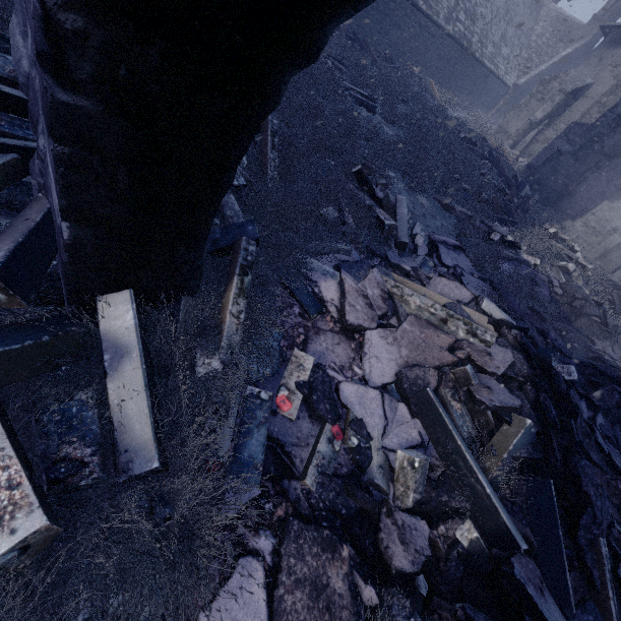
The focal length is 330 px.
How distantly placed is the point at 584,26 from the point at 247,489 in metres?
44.0

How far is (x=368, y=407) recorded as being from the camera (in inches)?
121

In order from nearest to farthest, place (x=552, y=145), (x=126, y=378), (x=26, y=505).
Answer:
(x=26, y=505) → (x=126, y=378) → (x=552, y=145)

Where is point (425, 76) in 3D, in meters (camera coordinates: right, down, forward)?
(7.02, -14.30, 19.93)

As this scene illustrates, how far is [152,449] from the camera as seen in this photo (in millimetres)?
1788

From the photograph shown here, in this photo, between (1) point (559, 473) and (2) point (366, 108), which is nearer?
(1) point (559, 473)

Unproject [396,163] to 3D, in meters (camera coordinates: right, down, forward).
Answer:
(2.14, -3.65, 8.07)

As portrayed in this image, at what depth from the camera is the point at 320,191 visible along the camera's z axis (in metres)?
4.59

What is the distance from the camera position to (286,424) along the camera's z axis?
2619 mm

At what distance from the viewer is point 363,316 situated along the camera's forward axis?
3.72 metres

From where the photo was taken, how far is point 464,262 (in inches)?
247

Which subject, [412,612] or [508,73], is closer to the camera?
[412,612]

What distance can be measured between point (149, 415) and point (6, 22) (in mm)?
4690

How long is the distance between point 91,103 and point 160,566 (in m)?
2.14

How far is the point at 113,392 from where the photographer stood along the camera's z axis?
1875mm

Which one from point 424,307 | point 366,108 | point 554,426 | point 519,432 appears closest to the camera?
point 519,432

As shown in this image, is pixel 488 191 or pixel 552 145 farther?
pixel 552 145

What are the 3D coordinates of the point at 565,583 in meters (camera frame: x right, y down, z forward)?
(2.00, 2.14, 2.57)

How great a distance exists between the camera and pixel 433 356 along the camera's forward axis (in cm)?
370

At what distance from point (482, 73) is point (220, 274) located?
31.3 metres

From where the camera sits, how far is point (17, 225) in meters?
2.08

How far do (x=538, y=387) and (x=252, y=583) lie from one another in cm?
344

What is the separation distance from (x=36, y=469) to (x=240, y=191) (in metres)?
3.33
